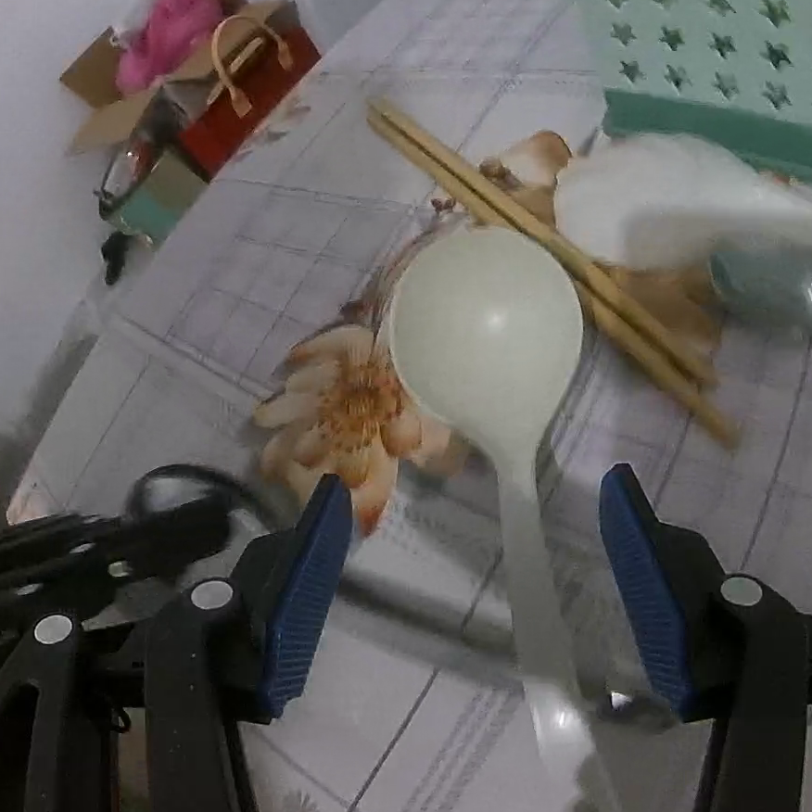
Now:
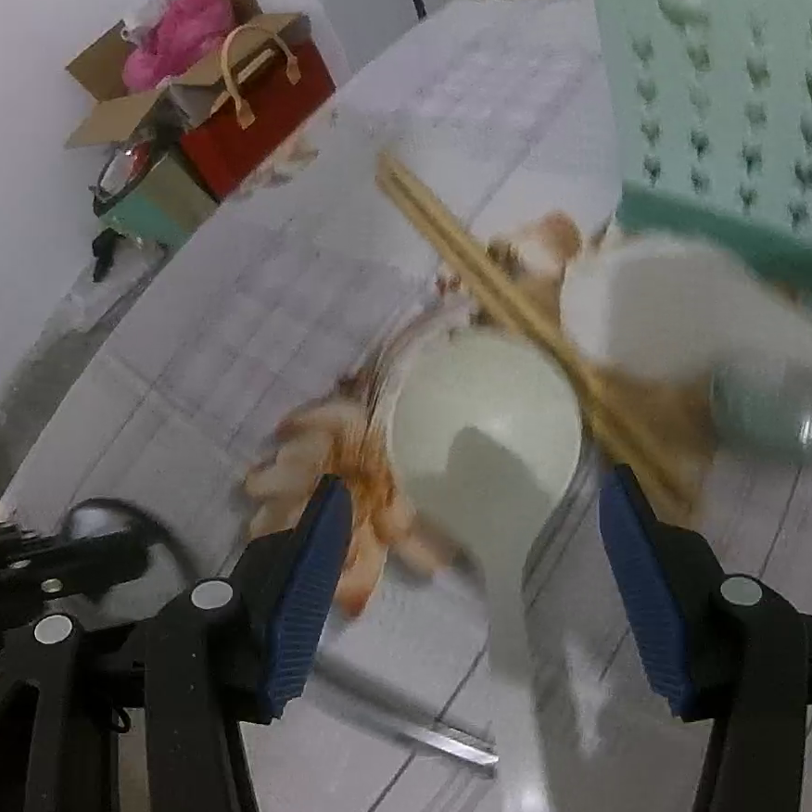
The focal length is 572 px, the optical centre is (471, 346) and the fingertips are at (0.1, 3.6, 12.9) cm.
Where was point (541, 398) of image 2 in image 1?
[541, 294]
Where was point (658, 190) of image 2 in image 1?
[639, 92]
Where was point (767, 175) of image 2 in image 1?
[740, 62]
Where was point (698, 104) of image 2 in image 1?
[664, 0]
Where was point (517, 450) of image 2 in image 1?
[519, 341]
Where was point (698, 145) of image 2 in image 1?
[670, 41]
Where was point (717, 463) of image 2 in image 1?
[725, 340]
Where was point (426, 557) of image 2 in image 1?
[438, 462]
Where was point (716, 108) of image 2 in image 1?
[682, 2]
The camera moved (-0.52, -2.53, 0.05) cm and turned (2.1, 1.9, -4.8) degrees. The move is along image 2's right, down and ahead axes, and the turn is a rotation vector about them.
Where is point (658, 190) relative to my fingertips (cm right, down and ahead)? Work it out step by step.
Match in image 1: (639, 92)
Lens distortion: too large to triangulate
Depth ~ 20.0 cm
Right of the camera ~ 7.0 cm
Down from the camera ~ -5.8 cm
From the fingertips = (right, down, depth) - fingertips = (7.0, -5.8, 20.0) - (0.1, 3.6, 12.9) = (6.9, -9.4, 7.1) cm
Between the fingers? no
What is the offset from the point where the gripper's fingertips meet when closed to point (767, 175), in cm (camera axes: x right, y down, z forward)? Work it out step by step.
Match in image 1: (740, 62)
Lens distortion: too large to triangulate
Depth ~ 16.3 cm
Right of the camera ~ 9.6 cm
Down from the camera ~ -5.6 cm
From the fingertips = (right, down, depth) - fingertips = (9.6, -5.6, 16.3) - (0.1, 3.6, 12.9) = (9.5, -9.2, 3.4) cm
Between the fingers? no
